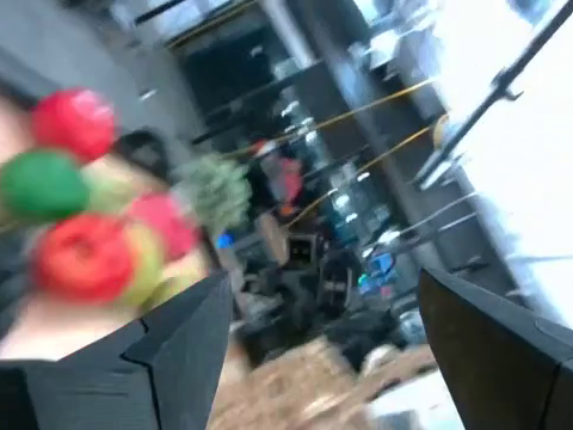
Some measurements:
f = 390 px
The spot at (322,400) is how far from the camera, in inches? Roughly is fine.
around 11 inches
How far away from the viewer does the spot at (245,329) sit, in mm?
around 768 millimetres
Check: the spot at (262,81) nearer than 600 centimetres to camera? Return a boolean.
true
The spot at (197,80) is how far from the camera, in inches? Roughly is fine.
around 195 inches
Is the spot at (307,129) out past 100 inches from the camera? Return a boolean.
true
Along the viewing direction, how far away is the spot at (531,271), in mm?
around 4150 millimetres
